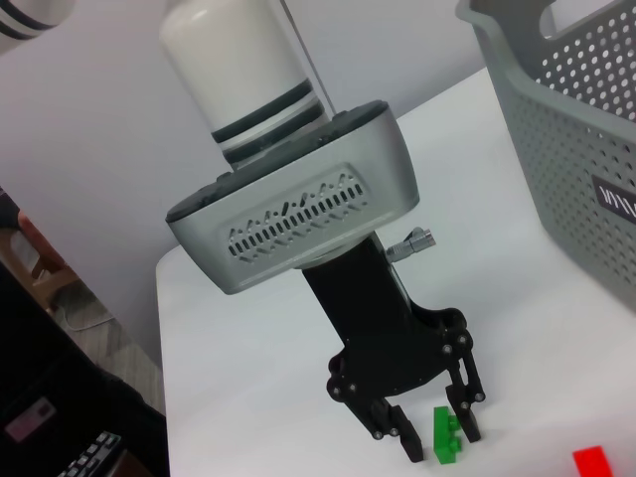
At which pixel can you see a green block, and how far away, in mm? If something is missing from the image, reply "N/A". x=446, y=434, 377mm
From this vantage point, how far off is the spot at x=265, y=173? I'd estimate 259mm.
